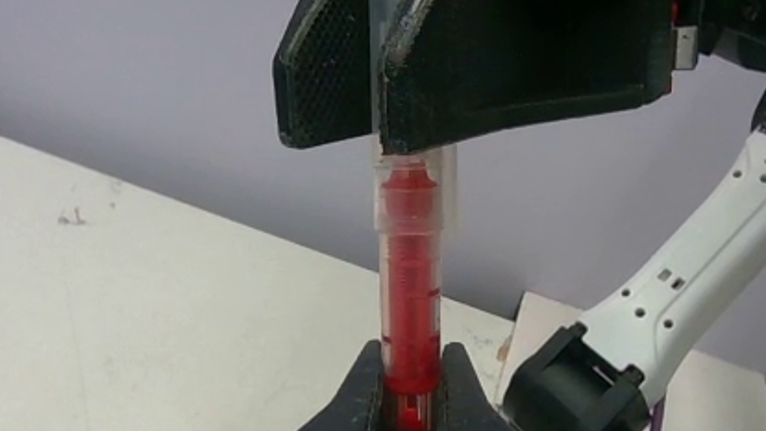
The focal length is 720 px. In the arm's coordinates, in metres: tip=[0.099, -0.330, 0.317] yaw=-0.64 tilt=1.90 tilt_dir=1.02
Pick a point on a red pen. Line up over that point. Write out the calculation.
Red pen: at (409, 291)
Going straight down, the gripper lands at: (413, 394)
Offset right in the picture ≈ -0.007 m
Offset up in the picture ≈ -0.020 m (as if seen from straight overhead; perspective puts the point's pixel above the landing spot)
Picture right, in the arm's axes = (cos(yaw), sin(yaw)) = (cos(-0.64), sin(-0.64)) = (0.802, -0.597)
Picture up, in the arm's axes = (-sin(yaw), cos(yaw)) = (0.597, 0.802)
Move = offset right * picture right + offset up * picture up = -0.007 * (0.802, -0.597) + (-0.020) * (0.597, 0.802) = (-0.018, -0.012) m
Goal = tip + move = (0.099, -0.330) + (-0.018, -0.012) = (0.081, -0.342) m
Distance to move = sqrt((-0.018)^2 + (-0.012)^2) = 0.022 m
Lined up to begin with (within 0.02 m)? 0.022 >= 0.02, so no
